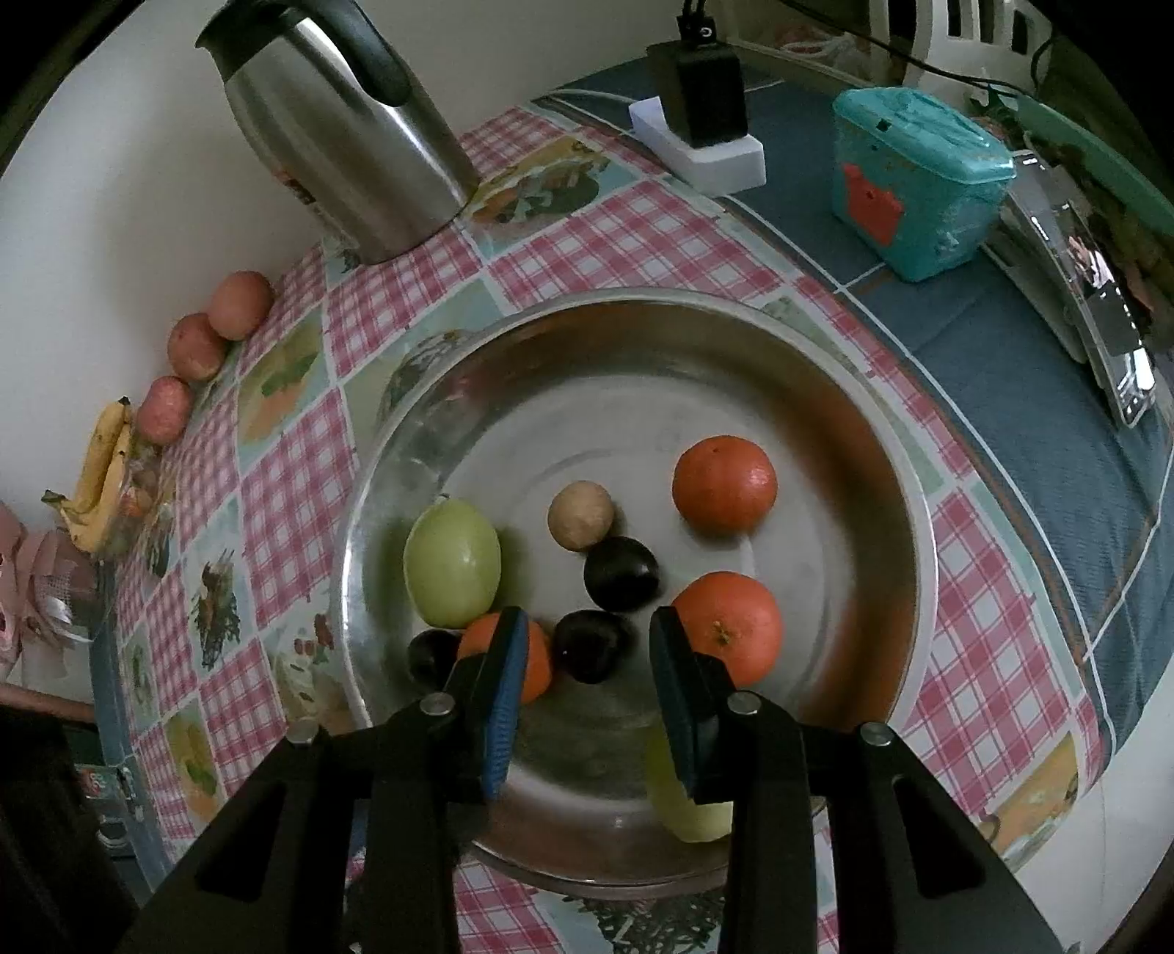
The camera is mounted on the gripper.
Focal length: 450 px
<question>In the robot's view, is the small dark round fruit at (621, 571) wider than 50 mm?</question>
<answer>no</answer>
<question>can you tell me if the small dark round fruit at (621, 571) is down or up from the metal plate at (596, 385) in the picture?</question>
<answer>down</answer>
